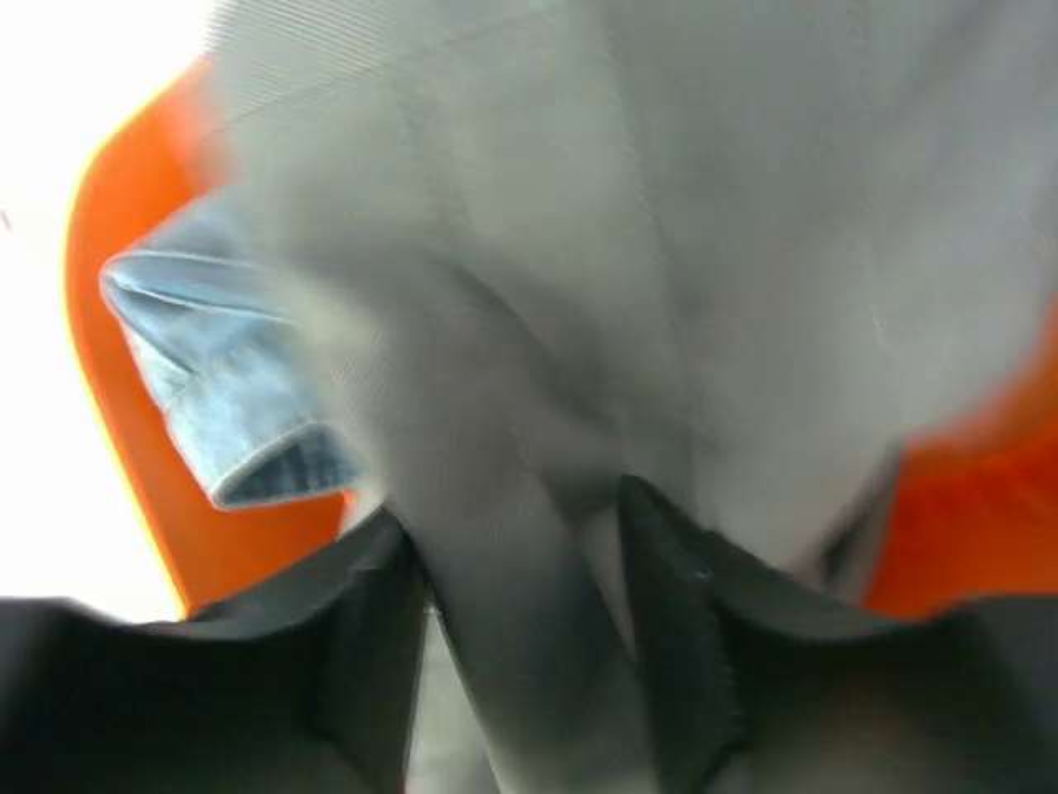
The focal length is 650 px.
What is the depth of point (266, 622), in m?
0.068
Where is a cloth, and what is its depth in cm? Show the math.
Position in the image: (215, 348)
Edges: (160, 228), (281, 500)
Size in the image = √((281 - 160)² + (500 - 228)²) = 298 px
True size ≈ 11.8 cm
Depth = focal length × true size / size in the image = 650 × 11.8 / 298 = 25.7 cm
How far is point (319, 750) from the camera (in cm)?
6.9
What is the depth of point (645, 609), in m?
0.115
